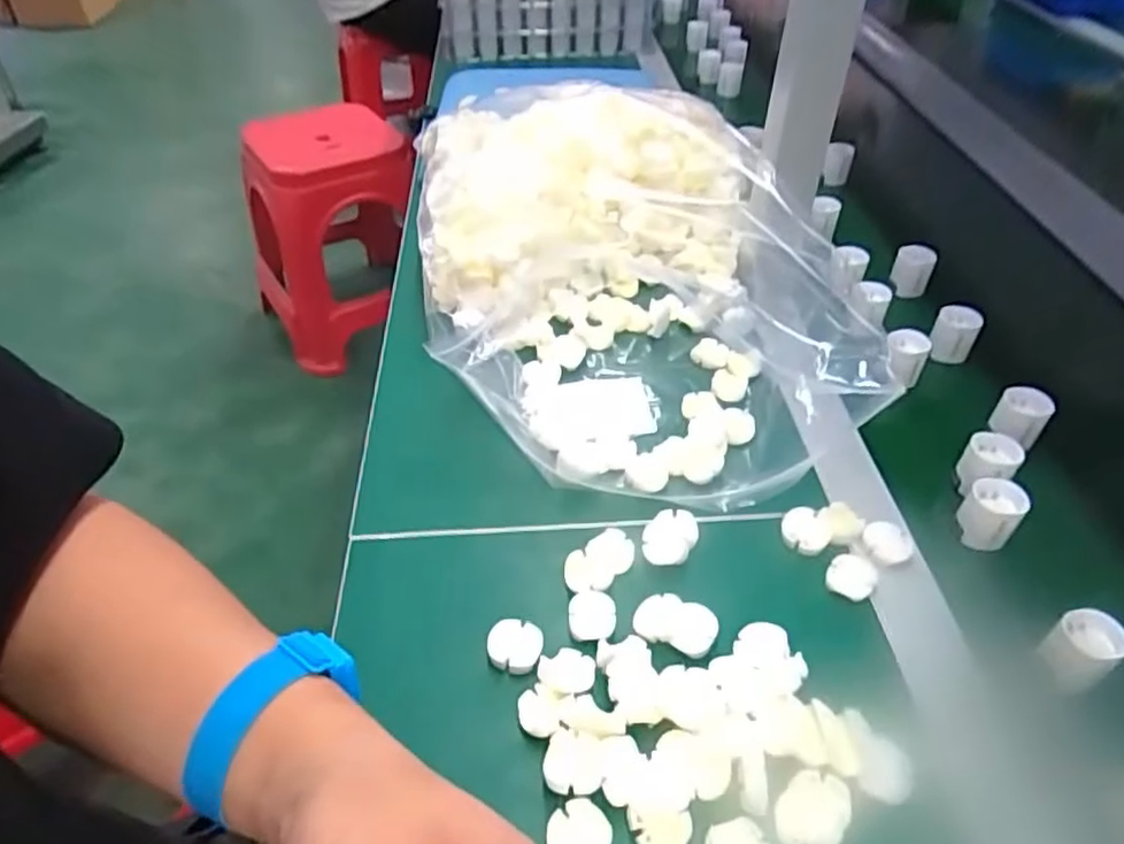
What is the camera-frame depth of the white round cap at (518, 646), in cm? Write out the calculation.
Edge pixels: (486, 646), (543, 646)
Actual size across the view ≈ 3.0 cm
Size in the image = 543 − 486 = 57 px
Focal length ≈ 740 px
Depth = focal length × actual size ÷ size in the image = 740 × 3.0 ÷ 57 = 38.9 cm
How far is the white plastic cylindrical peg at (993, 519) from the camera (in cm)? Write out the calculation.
Edge pixels: (957, 510), (1029, 510)
Actual size across the view ≈ 4.4 cm
Size in the image = 1029 − 957 = 72 px
Depth = focal length × actual size ÷ size in the image = 740 × 4.4 ÷ 72 = 45.2 cm
